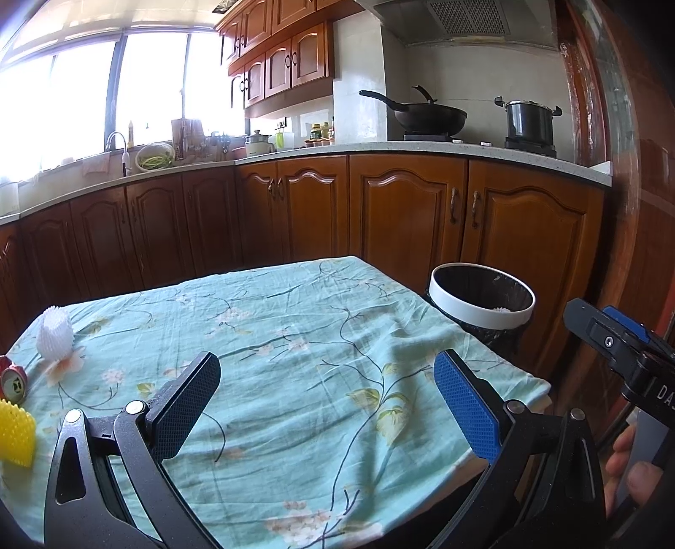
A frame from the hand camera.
Seen from the camera, the spot at pixel column 390, row 450 lies at a depth of 171mm.
From the lens, the tablecloth at pixel column 295, row 330 is about 349mm away.
The distance from the camera to the spot at pixel column 454, row 374 comes out to 86mm.
The estimated distance from the spot at pixel column 454, row 374 to the tablecloth at pixel column 295, row 330 is 280mm.
